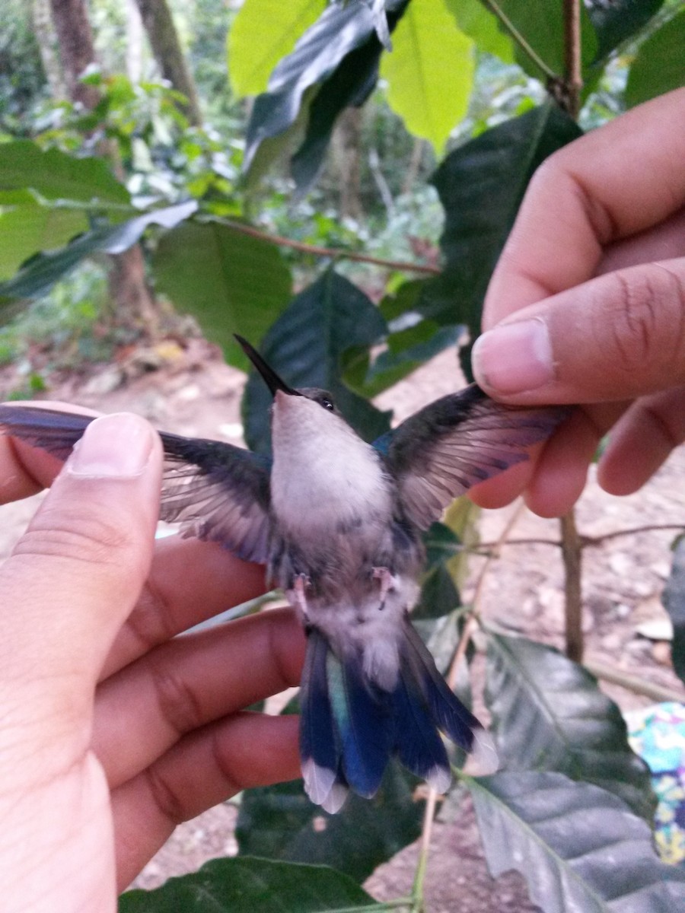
Could you tell me how far apart the spot at x=501, y=653 and the spot at x=240, y=739 really are?
[A] 0.08 metres [B] 0.03 metres [C] 0.02 metres [D] 0.05 metres
[A] 0.08 metres
From the camera's point of view, is the dark green leaf at x=487, y=207 or the thin branch at x=329, y=250 farther away?
[A] the dark green leaf [B] the thin branch
[B] the thin branch
How much distance lies between the thin branch at x=329, y=250 and the spot at x=565, y=166, point to point?
[A] 0.09 metres [B] 0.04 metres [C] 0.19 metres
[A] 0.09 metres
Tell me if the spot at x=501, y=653 is nearer to the camera than 0.5 metres.
[A] Yes [B] No
[A] Yes
what depth is the spot at x=240, y=739 at
[A] 0.57 metres [B] 0.28 metres
[B] 0.28 metres
